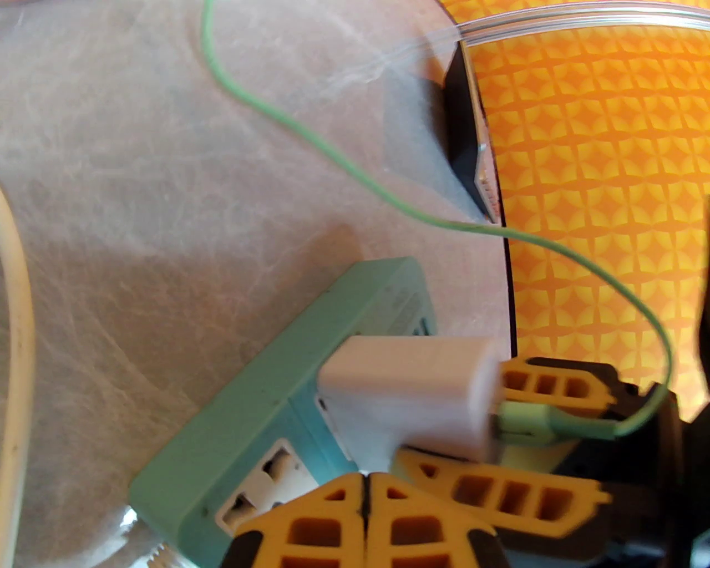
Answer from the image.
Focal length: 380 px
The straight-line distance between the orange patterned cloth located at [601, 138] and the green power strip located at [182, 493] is 25 inches.
